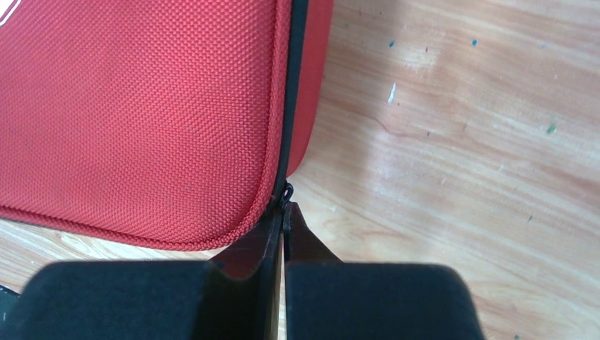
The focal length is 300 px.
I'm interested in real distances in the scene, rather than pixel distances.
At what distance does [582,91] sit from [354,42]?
12.9cm

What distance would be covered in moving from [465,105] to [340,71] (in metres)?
0.077

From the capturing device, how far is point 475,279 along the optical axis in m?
0.196

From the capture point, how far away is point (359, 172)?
0.198 m

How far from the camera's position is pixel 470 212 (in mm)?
190

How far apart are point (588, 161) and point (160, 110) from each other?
22.6 centimetres

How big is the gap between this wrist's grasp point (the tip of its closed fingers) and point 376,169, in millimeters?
76

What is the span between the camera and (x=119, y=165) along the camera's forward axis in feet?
0.392

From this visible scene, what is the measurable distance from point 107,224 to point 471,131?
0.197 m

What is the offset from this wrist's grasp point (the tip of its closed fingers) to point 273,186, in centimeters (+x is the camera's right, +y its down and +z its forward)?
(-0.3, -1.3, -3.6)

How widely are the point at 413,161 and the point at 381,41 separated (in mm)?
76

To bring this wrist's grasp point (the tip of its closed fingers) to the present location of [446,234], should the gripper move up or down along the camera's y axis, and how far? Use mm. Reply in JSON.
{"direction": "down", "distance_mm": 23}

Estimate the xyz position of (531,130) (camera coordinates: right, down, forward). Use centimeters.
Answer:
(13.6, -2.2, 17.5)

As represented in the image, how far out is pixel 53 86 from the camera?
12.1 cm

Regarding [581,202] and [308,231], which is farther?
[581,202]

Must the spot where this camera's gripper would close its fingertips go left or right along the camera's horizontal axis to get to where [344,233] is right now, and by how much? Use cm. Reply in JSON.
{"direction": "right", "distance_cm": 3.8}

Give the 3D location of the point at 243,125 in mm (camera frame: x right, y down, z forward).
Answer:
(-19, -15, 105)

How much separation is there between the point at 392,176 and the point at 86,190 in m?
0.164

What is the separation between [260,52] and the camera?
10.1 cm

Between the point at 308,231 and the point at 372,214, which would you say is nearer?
the point at 308,231

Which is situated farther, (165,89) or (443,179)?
(443,179)

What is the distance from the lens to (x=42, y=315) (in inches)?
1.18

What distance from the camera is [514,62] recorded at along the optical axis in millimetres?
171

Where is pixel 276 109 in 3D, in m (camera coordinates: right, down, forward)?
(-0.007, -0.020, 0.103)

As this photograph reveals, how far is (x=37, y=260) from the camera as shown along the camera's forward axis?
0.264 m
